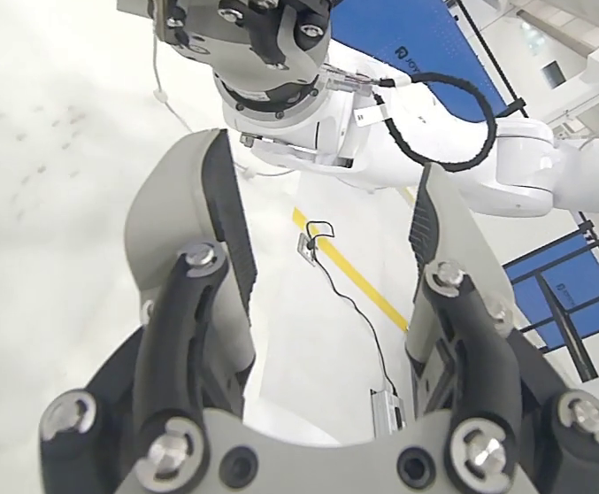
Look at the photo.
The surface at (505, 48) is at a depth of 565 centimeters.
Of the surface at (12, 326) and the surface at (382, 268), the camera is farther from the surface at (382, 268).
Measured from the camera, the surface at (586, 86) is 517 centimeters away.
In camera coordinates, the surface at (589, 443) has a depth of 7 centimeters.
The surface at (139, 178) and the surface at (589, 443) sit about 34 centimeters from each other.
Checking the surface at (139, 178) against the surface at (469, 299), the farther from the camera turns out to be the surface at (139, 178).
